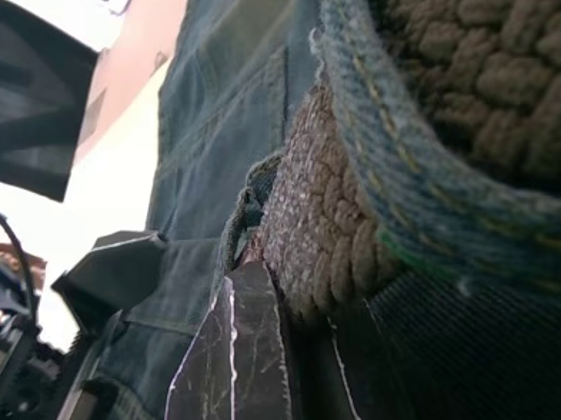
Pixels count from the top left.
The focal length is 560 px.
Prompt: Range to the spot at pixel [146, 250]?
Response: It's about 19.7 cm away.

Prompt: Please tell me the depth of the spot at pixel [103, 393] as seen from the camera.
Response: Roughly 19.8 cm.

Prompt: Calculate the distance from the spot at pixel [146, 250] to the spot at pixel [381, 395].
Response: Straight line: 14.6 cm.

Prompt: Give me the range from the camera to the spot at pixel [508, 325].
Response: 9.9 cm.

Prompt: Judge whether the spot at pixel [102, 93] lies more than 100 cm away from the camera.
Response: No

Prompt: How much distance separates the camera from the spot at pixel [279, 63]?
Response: Looks like 24.7 cm.

